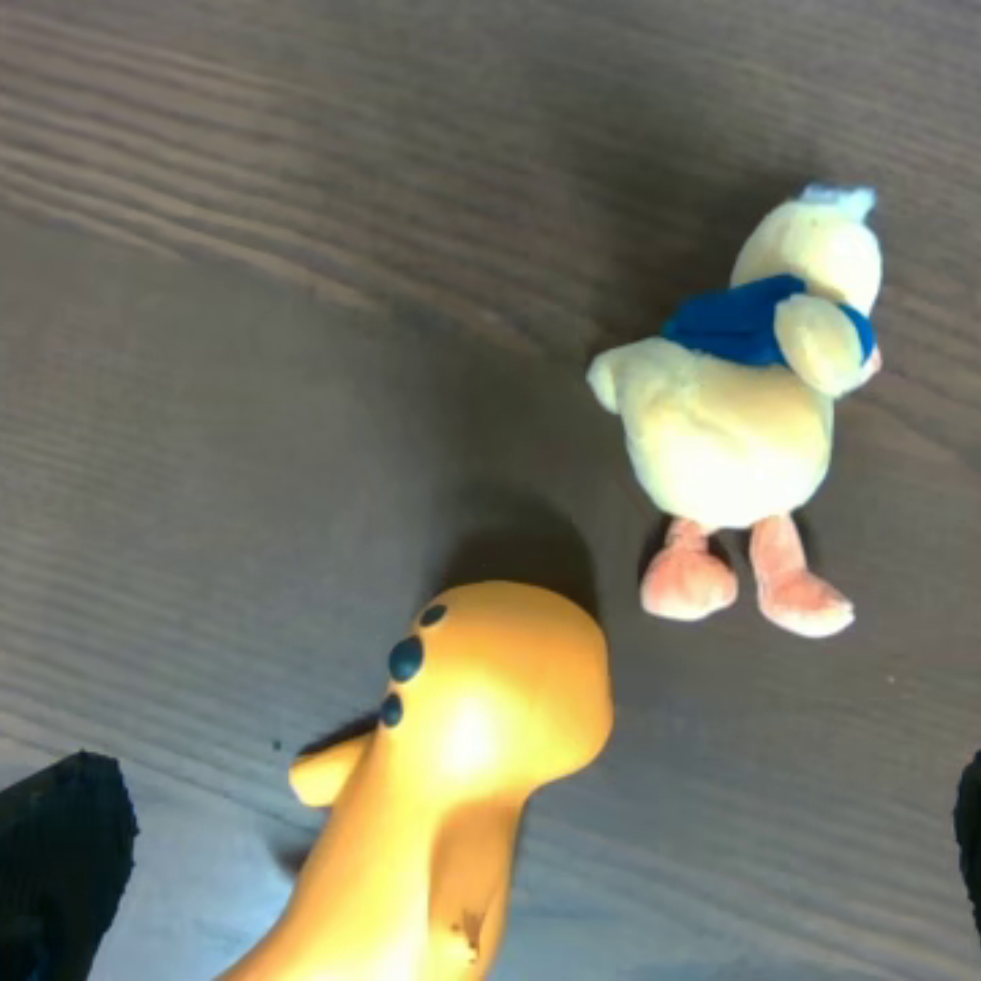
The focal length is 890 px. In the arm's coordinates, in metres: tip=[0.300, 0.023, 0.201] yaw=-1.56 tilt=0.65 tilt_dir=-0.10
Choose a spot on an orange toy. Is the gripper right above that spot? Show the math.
Orange toy: pixel (450, 794)
Where the gripper would land: (487, 715)
Gap right in the picture: about -0.009 m
Gap up in the picture: about -0.021 m
Picture right, in the arm's axes = (cos(yaw), sin(yaw)) = (cos(-1.56), sin(-1.56)) = (0.011, -1.000)
Picture up, in the arm's axes = (-sin(yaw), cos(yaw)) = (1.000, 0.011)
Move = gap right * picture right + gap up * picture up = -0.009 * (0.011, -1.000) + (-0.021) * (1.000, 0.011) = (-0.021, 0.009) m
Target = tip + move = (0.300, 0.023) + (-0.021, 0.009) = (0.279, 0.032) m
Length of the move = sqrt((-0.021)^2 + 0.009^2) = 0.023 m
Lined up (within 0.02 m)? 0.023 >= 0.02, so no
